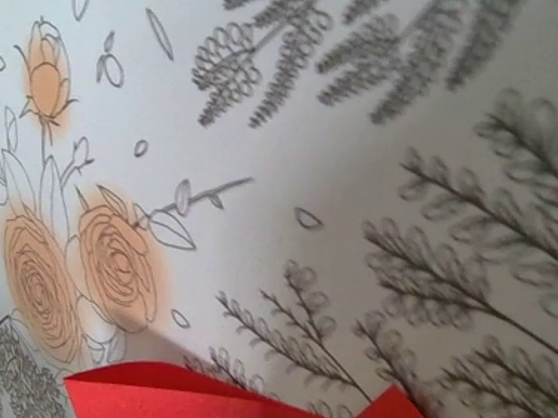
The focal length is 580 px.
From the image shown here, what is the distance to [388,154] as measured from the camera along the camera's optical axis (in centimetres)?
6.4

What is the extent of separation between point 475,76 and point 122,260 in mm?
75

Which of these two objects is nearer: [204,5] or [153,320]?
[204,5]

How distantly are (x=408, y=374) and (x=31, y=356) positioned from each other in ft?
0.410

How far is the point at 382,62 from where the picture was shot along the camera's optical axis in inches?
2.45

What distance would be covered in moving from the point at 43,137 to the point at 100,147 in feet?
0.072

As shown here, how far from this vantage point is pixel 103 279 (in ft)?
0.382

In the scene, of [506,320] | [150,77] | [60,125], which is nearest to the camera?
[506,320]

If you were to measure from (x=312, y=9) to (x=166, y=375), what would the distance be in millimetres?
67

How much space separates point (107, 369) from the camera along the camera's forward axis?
11.0 centimetres

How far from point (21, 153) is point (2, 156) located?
1.1 centimetres

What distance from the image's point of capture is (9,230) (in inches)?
5.73

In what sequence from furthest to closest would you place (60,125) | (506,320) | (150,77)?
(60,125)
(150,77)
(506,320)

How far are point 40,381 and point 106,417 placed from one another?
0.198 ft

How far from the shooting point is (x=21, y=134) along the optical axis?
0.127 meters

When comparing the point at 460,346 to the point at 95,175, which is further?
the point at 95,175

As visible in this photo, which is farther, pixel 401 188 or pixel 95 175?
pixel 95 175

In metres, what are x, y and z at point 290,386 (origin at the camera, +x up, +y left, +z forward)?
(-0.026, -0.002, 0.084)

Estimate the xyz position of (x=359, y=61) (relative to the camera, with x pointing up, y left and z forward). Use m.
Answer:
(0.016, -0.009, 0.064)

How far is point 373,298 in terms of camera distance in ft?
0.229

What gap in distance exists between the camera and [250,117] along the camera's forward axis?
0.253ft

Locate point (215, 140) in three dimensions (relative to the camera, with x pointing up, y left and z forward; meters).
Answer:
(0.010, 0.009, 0.083)

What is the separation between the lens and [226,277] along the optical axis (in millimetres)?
88
